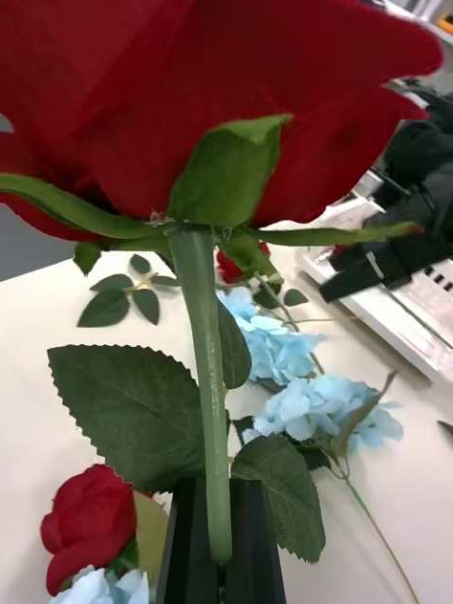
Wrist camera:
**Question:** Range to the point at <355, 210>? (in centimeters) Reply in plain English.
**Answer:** The distance between the lens and the point at <355, 210> is 77.3 centimeters.

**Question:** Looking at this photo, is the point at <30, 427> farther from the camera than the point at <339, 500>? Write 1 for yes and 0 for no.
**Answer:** 0

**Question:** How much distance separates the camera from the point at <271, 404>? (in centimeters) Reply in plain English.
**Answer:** The camera's distance to the point at <271, 404> comes out to 38.9 centimeters.

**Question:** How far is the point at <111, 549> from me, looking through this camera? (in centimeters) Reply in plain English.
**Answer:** Looking through the camera, the point at <111, 549> is about 25.3 centimeters away.

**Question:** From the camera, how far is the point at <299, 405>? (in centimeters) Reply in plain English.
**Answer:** Relative to the camera, the point at <299, 405> sits at a depth of 37.5 centimeters.

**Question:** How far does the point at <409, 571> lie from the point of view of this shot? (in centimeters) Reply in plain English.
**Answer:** Along the camera's viewing axis, the point at <409, 571> is 39.2 centimeters out.

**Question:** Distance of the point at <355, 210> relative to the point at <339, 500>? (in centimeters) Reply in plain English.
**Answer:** The actual distance between the point at <339, 500> and the point at <355, 210> is close to 56.1 centimeters.

